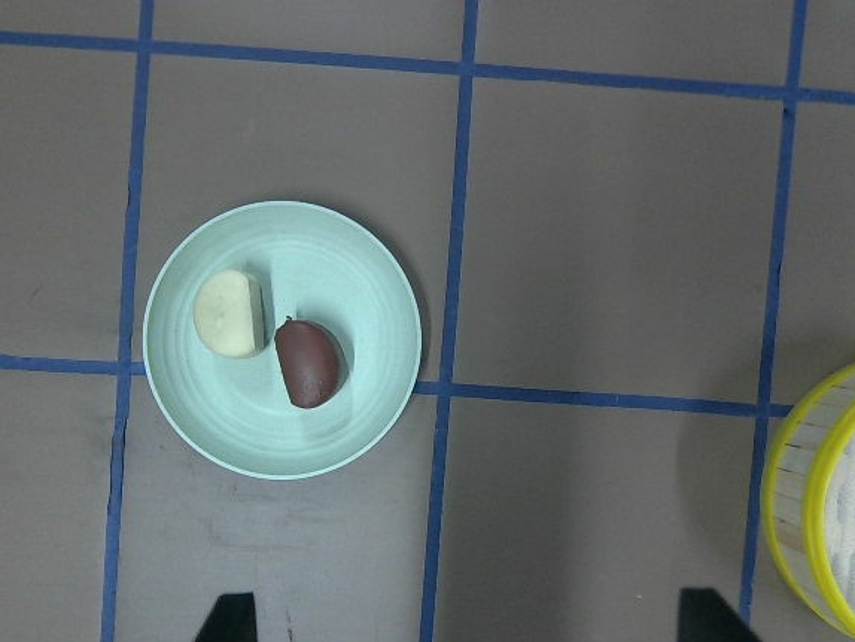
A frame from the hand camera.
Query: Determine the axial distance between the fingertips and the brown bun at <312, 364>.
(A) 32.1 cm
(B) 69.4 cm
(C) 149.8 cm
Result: A
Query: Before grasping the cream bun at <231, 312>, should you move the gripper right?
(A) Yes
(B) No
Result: B
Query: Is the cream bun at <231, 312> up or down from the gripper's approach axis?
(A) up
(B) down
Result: A
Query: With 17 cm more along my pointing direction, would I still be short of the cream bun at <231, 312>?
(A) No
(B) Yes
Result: B
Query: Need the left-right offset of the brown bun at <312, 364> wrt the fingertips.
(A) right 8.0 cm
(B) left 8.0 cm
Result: B
